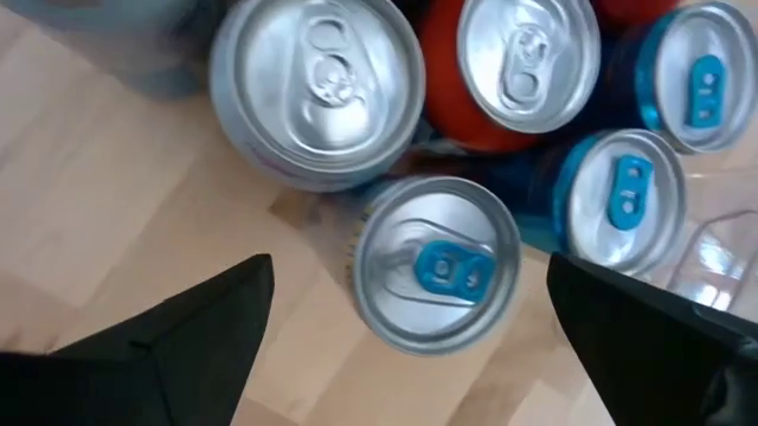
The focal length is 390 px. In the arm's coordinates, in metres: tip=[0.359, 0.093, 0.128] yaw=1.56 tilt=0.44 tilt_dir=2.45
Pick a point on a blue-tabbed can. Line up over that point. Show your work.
Blue-tabbed can: at (437, 266)
Where the gripper would land: (411, 279)
Error right in the image ≈ 0.008 m
Error up in the image ≈ 0.003 m
Image right, in the arm's axes = (cos(yaw), sin(yaw)) = (cos(1.56), sin(1.56)) = (0.011, 1.000)
Image up, in the arm's axes = (-sin(yaw), cos(yaw)) = (-1.000, 0.011)
Move = error right × image right + error up × image up = 0.008 × (0.011, 1.000) + 0.003 × (-1.000, 0.011) = (-0.003, 0.008) m
Target = tip + move = (0.359, 0.093) + (-0.003, 0.008) = (0.356, 0.101) m
Length of the move = √((-0.003)² + 0.008²) = 0.009 m
Lined up to begin with (within 0.02 m)? 0.009 < 0.02, so yes
